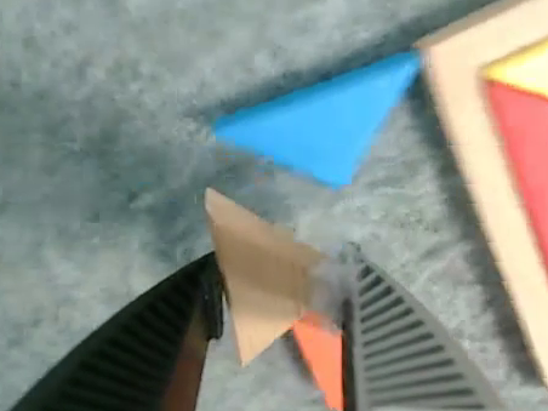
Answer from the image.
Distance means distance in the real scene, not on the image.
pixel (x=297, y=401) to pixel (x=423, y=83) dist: 10.7 cm
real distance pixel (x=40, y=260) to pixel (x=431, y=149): 10.8 cm
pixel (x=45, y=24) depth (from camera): 11.8 cm
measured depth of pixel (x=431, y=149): 13.3 cm
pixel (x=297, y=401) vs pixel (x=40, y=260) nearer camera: pixel (x=40, y=260)
